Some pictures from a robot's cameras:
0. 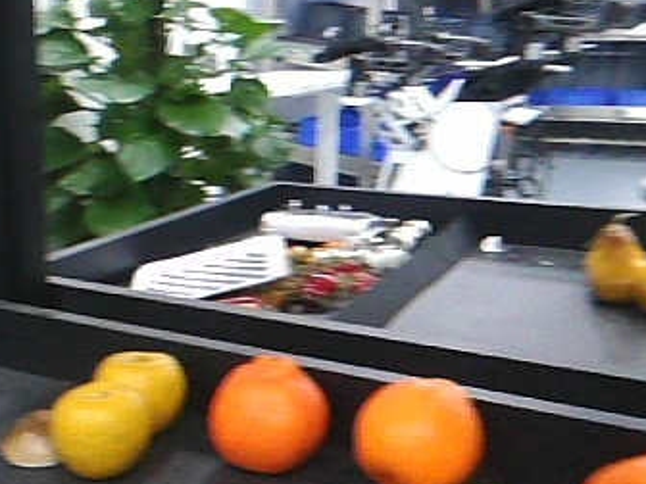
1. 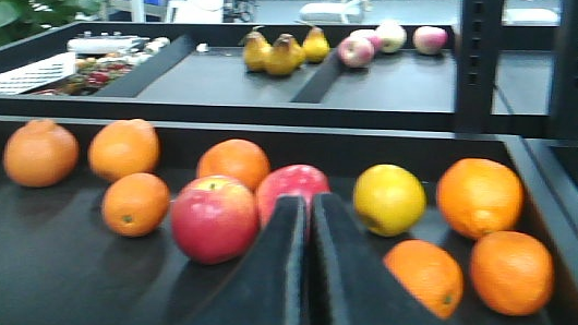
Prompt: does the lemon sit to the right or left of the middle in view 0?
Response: left

